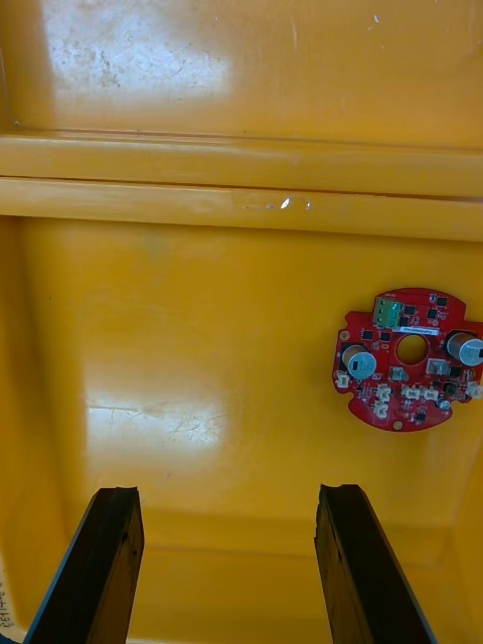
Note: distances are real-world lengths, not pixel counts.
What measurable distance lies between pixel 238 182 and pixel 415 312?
0.142m

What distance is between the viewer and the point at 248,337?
0.818 ft

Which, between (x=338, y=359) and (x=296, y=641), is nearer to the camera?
(x=338, y=359)

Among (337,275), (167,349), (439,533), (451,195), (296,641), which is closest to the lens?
(451,195)

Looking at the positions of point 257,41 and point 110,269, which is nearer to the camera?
point 257,41

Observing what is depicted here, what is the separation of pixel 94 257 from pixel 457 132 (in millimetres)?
209

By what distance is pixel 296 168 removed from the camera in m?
0.150

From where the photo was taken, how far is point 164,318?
0.247 m

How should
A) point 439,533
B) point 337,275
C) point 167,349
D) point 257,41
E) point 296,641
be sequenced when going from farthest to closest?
1. point 439,533
2. point 296,641
3. point 167,349
4. point 337,275
5. point 257,41

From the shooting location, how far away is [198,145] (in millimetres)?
150

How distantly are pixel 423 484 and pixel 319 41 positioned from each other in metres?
0.292

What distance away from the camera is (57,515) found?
309mm

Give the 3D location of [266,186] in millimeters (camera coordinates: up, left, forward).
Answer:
(49, -13, 154)

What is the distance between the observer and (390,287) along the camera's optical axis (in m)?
0.233

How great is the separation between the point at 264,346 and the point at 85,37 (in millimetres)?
192

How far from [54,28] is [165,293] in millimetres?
145

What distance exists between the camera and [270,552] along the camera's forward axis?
1.042ft

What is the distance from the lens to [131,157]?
0.152 m

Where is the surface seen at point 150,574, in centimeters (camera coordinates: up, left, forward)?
(-20.7, 6.4, 31.0)

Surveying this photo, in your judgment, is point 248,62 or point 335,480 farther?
point 335,480

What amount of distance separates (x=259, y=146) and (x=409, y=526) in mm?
303

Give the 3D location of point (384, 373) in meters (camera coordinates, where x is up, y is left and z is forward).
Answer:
(-0.038, -0.093, 0.241)

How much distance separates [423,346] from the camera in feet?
0.789
